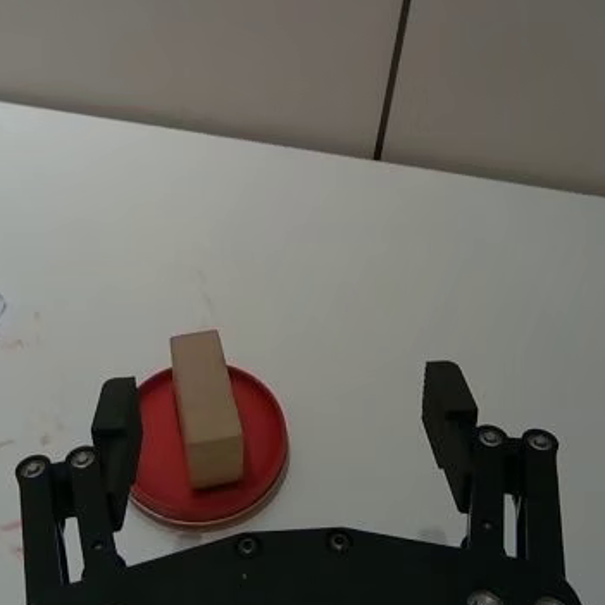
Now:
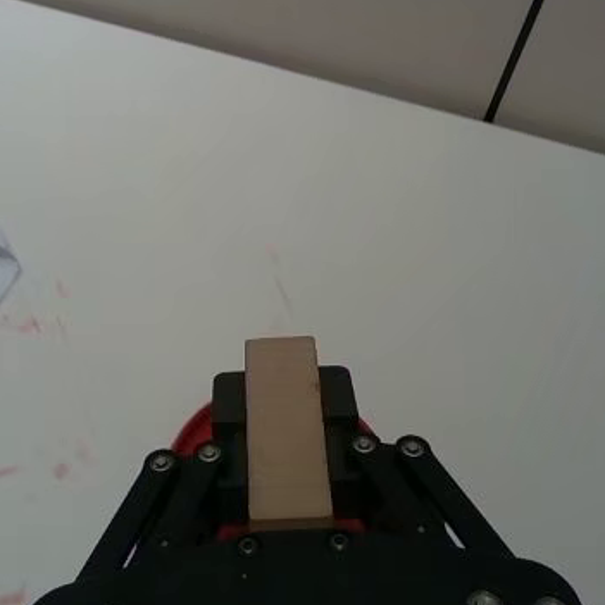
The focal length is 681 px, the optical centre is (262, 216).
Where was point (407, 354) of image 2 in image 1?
[308, 338]
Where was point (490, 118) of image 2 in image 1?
[377, 156]
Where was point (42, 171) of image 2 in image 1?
[18, 231]
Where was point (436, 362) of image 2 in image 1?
[331, 342]
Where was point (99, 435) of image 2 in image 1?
[72, 414]
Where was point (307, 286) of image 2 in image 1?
[230, 297]
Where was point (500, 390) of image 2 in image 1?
[380, 357]
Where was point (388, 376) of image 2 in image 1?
[293, 355]
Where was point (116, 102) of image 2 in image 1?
[73, 173]
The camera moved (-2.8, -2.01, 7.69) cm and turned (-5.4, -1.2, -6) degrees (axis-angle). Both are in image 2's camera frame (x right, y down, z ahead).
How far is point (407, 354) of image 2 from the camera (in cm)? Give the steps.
Same point in image 1: (308, 338)
Lens distortion: small
With the camera's turn undone = (308, 338) rotated by (5.4, 1.2, 6) degrees = (312, 278)
Disparity in x = 312 - 407 = -95 px
Pixels from centre = 312 - 262 = 50 px
Depth = (focal length * move right - pixels from centre * move ahead) / disparity = (681 * (-2.8) - 50 * 7.69) / (-95) = (-1906.8 - 384.5) / (-95) = -2291.3 / (-95) = 24.1 cm
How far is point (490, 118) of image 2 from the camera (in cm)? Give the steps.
Same point in image 1: (377, 156)
Lens distortion: small
With the camera's turn undone = (377, 156) rotated by (5.4, 1.2, 6) degrees = (402, 104)
Disparity in x = 402 - 490 = -88 px
Pixels from centre = 402 - 262 = 140 px
Depth = (focal length * move right - pixels from centre * move ahead) / disparity = (681 * (-2.8) - 140 * 7.69) / (-88) = (-1906.8 - 1076.6) / (-88) = -2983.4 / (-88) = 33.9 cm
